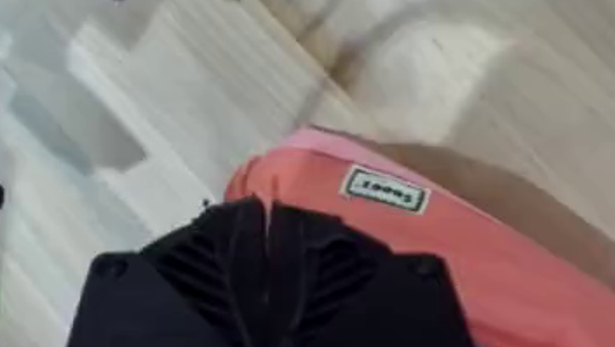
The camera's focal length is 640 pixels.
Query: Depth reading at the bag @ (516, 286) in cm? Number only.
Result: 23.6
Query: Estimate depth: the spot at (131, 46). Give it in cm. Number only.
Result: 34.2
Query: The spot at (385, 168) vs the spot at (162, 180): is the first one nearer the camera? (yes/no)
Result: Yes.
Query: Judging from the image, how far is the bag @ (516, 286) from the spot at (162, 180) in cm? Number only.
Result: 19.9
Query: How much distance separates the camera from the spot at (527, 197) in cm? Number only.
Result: 30.4
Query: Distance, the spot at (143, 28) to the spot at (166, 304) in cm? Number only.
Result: 21.9
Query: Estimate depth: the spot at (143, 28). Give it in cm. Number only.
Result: 33.8
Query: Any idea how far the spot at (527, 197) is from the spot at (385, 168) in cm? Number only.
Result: 6.9
